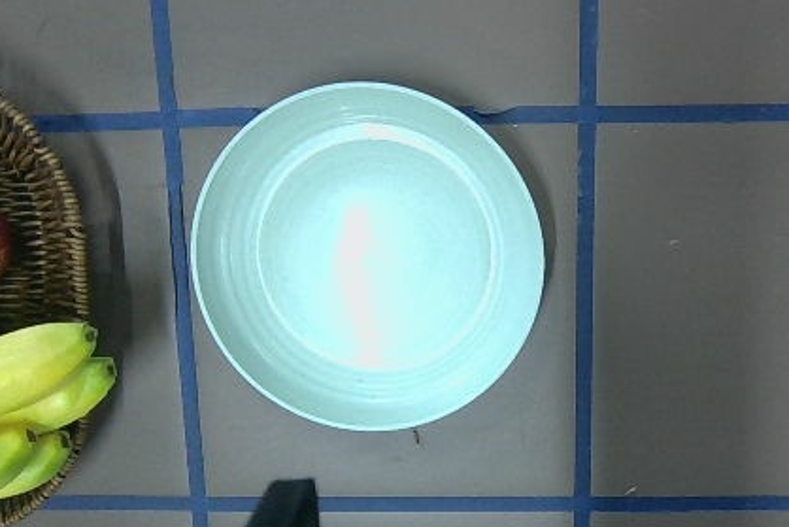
lateral offset of the plate located at (367, 265) from the gripper fingers (centimetres)?
=> left by 10.8 cm
Along the gripper's forward direction, how far do the fingertips have left to the plate located at (367, 265) (centimetres)?
=> 35.3 cm
